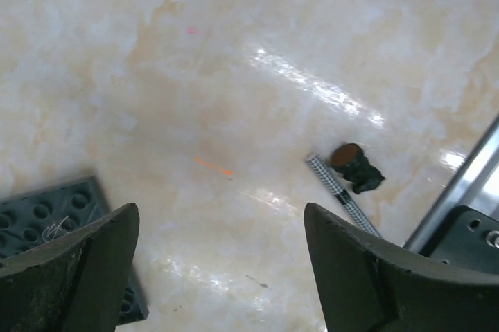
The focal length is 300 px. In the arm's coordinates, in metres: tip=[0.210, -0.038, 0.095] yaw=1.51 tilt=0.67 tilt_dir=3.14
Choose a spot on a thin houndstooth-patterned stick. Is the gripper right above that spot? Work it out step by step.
Thin houndstooth-patterned stick: at (314, 162)
Spot straight below the gripper: (228, 173)
Offset right in the picture: about 0.064 m
Offset up in the picture: about 0.010 m
Picture right, in the arm's axes = (cos(yaw), sin(yaw)) = (cos(1.51), sin(1.51)) = (0.061, 0.998)
Picture up, in the arm's axes = (-sin(yaw), cos(yaw)) = (-0.998, 0.061)
Move = offset right * picture right + offset up * picture up = 0.064 * (0.061, 0.998) + 0.010 * (-0.998, 0.061) = (-0.006, 0.064) m
Goal = tip + move = (0.210, -0.038) + (-0.006, 0.064) = (0.204, 0.026) m
Length of the move = sqrt((-0.006)^2 + 0.064^2) = 0.064 m
Lined up (within 0.02 m)? 0.064 >= 0.02, so no
